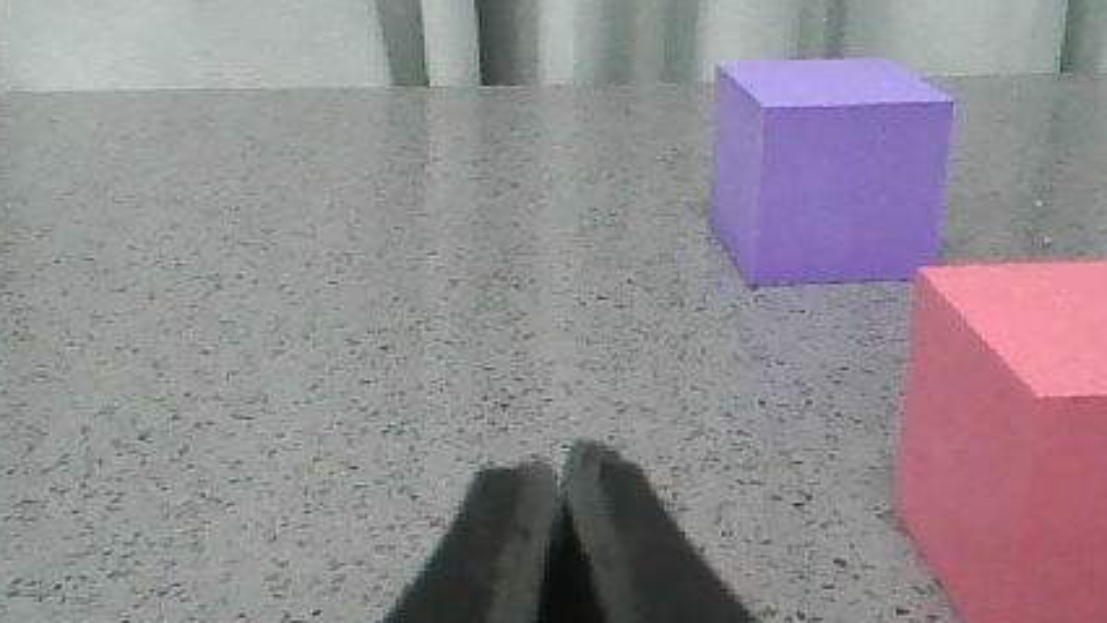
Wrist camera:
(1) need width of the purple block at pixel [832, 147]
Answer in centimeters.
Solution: My estimate is 7.8 cm.
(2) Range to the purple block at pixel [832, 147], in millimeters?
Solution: About 394 mm.
